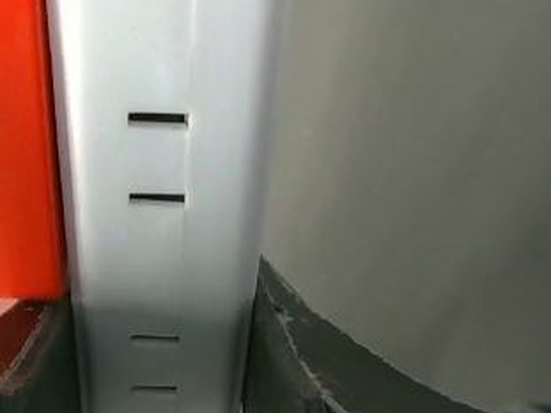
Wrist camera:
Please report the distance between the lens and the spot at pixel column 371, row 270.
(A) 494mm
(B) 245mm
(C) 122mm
B
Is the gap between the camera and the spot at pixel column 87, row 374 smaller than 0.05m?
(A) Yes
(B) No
B
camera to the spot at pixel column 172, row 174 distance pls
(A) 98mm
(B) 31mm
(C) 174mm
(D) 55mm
A
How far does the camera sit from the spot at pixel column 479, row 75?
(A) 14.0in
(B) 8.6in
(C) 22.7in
B
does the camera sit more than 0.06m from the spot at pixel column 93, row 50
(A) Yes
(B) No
A
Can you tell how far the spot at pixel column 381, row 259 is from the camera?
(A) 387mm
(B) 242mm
B
